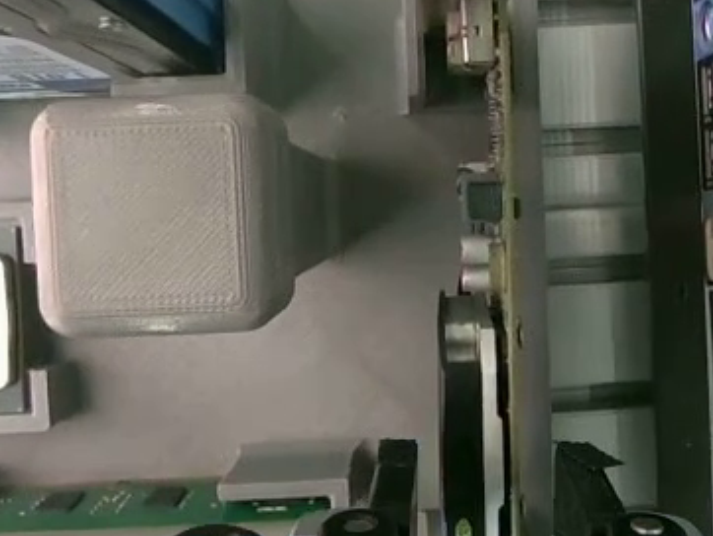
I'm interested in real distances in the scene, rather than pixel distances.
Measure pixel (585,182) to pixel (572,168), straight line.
6 mm
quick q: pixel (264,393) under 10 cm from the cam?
no
